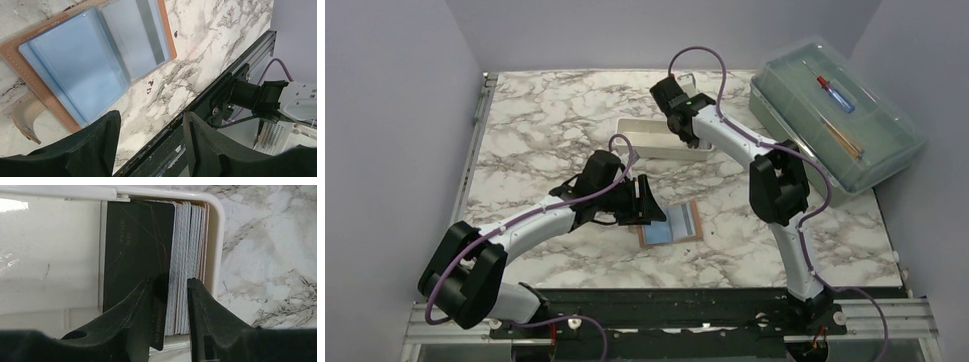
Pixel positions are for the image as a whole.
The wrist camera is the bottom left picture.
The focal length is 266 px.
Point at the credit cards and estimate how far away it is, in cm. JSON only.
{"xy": [193, 255], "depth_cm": 15.9}
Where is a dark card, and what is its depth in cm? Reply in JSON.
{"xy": [133, 255], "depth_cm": 16.1}
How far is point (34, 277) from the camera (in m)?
0.18
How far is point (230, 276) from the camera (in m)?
0.25
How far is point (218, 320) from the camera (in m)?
0.09
